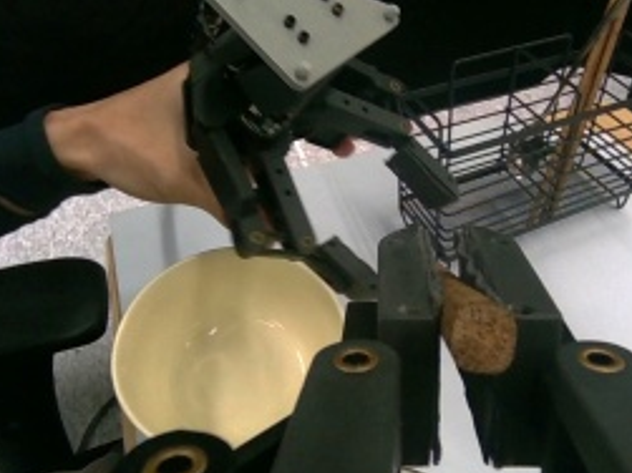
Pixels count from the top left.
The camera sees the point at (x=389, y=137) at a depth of 11 inches.
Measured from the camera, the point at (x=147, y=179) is 12 inches away.
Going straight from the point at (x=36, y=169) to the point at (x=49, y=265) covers 8 inches.
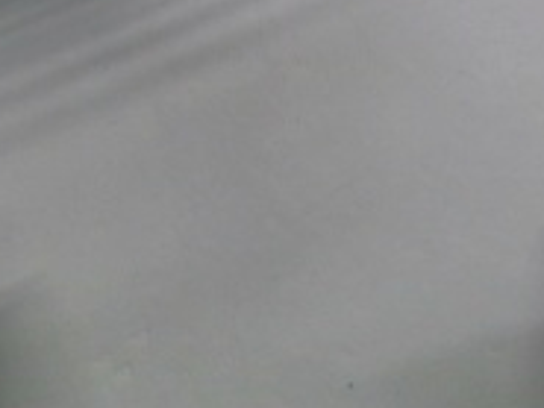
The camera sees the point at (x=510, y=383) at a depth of 4 inches.
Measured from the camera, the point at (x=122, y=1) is 5 inches away.
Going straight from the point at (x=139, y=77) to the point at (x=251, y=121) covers 1 inch.
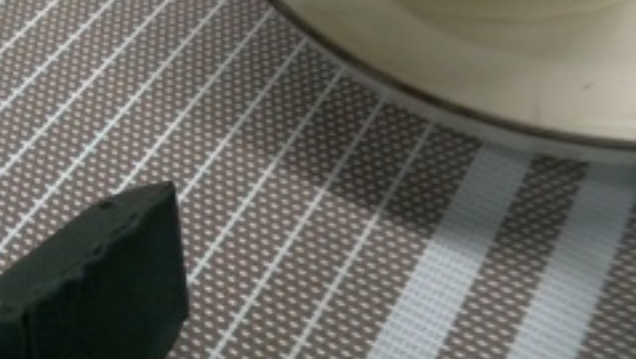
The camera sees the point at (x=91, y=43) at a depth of 6 inches.
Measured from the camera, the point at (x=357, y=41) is 5 inches away.
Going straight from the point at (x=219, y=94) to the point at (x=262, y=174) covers 1 inch.
